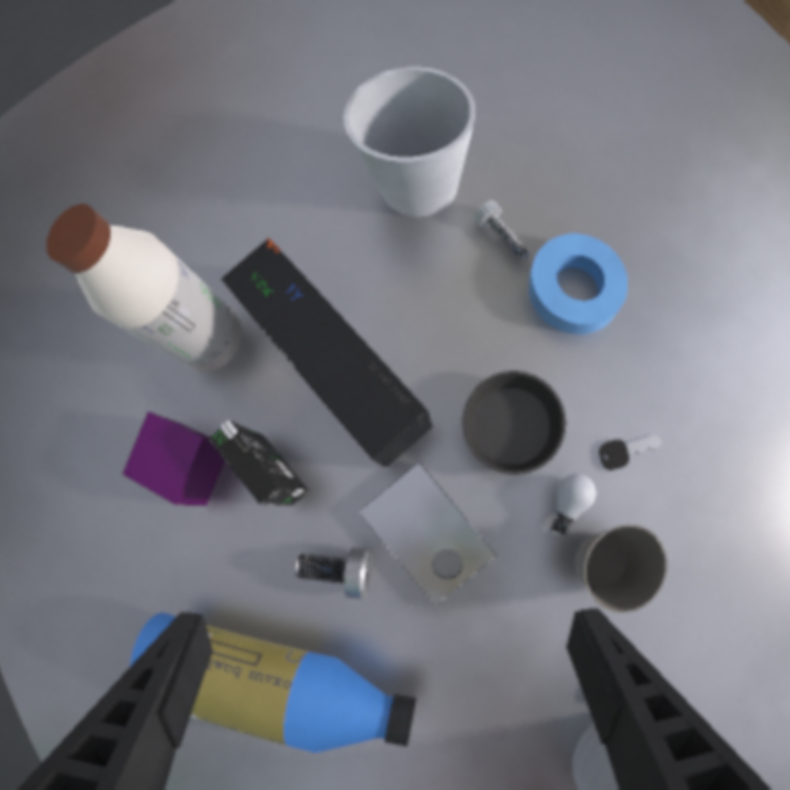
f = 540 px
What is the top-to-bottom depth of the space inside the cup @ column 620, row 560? 4.8 cm.
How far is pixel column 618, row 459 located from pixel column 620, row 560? 6.1 cm.
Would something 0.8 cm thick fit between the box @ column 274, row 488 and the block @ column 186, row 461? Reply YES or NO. YES.
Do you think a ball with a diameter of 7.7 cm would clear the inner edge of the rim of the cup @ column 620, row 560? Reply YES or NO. NO.
